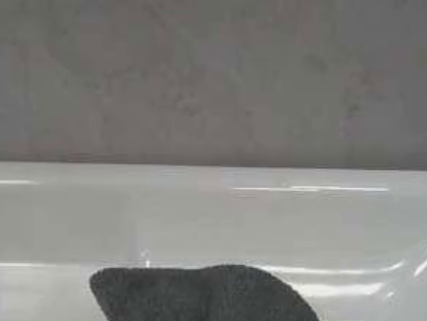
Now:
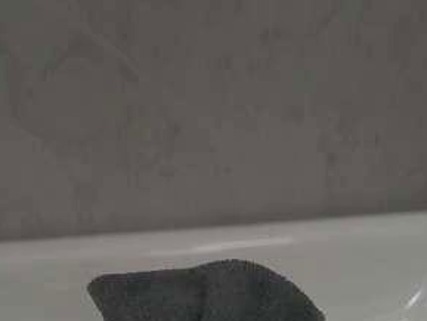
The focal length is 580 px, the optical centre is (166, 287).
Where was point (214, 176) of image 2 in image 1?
[234, 118]
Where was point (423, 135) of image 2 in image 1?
out of view
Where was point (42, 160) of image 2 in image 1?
[74, 91]
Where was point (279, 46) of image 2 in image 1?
out of view
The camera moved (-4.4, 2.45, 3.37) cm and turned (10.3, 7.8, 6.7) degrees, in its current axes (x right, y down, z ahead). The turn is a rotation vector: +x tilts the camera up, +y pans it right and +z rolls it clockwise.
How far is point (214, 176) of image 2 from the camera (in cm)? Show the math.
Match in image 1: (234, 118)
Lens distortion: small
Corrected for the turn = (234, 118) rotated by (-10.3, -7.8, -6.7) degrees = (140, 225)
Parallax in x = 140 - 214 = -74 px
Pixels from centre = 140 - 166 = -26 px
Depth = (focal length × move right - pixels from centre × move ahead) / parallax = (580 × (-4.4) - (-26) × 3.37) / (-74) = (-2552 - (-87.62)) / (-74) = -2464.38 / (-74) = 33.3 cm
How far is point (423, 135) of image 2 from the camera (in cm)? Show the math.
Match in image 1: out of view, so can't triangulate
Estimated depth ≈ 34.3 cm
